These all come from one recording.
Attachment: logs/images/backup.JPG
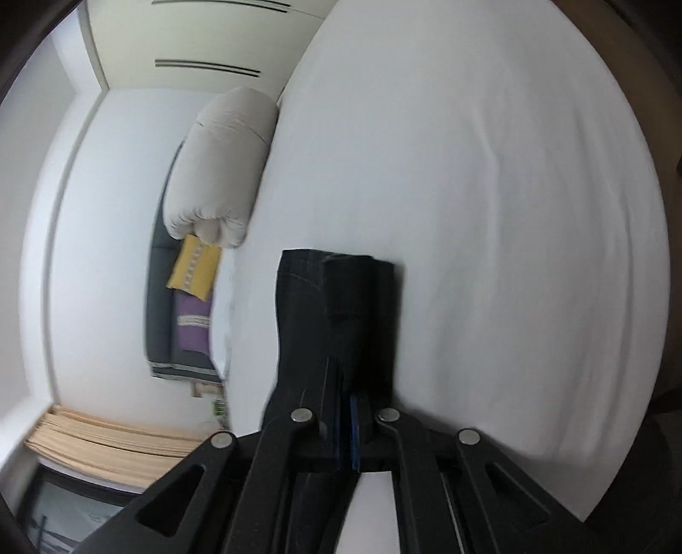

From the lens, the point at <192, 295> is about 1.57 m away.
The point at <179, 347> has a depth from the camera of 1.70 m.
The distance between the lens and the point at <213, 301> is 1.55 m.
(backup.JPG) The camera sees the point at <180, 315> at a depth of 1.60 m.
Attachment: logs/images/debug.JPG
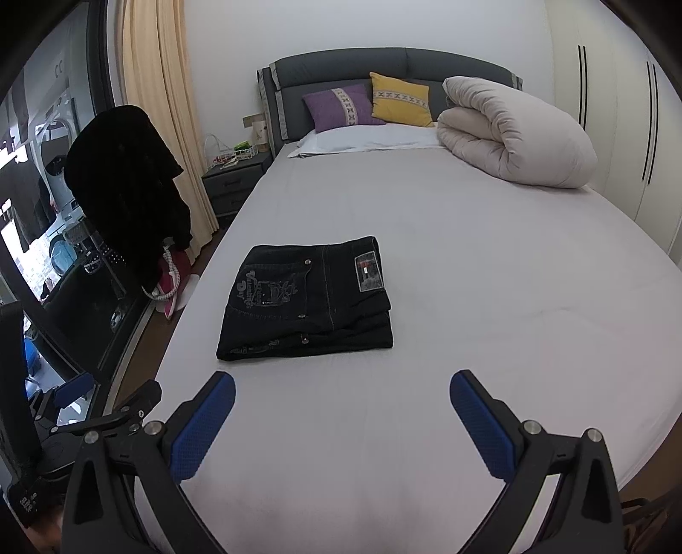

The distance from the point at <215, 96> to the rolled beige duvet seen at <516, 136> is 1.97 m.
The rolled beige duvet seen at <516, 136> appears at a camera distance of 0.66 m.
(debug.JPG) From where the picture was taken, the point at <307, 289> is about 0.43 m away.
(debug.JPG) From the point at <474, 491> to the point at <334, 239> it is 0.53 m.
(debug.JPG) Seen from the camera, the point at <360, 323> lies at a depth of 0.36 m.
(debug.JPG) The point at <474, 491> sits 0.19 m from the camera.
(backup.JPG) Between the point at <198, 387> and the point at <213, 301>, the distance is 0.88 m.
